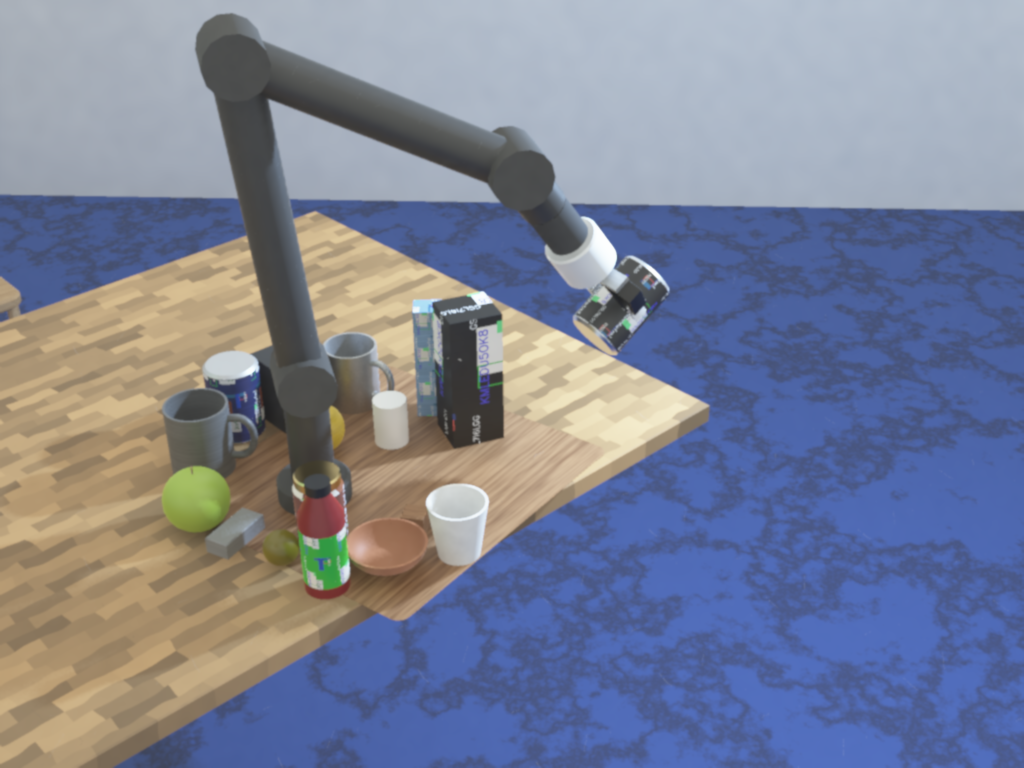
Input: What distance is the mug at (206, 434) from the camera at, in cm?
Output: 176
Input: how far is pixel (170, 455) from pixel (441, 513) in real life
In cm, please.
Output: 39
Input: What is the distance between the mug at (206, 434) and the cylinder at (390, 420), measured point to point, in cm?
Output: 24
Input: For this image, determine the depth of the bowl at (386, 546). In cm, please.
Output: 168
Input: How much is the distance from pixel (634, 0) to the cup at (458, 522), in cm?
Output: 321
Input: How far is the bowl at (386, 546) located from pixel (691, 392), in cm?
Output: 217
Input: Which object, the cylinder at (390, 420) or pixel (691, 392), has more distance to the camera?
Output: pixel (691, 392)
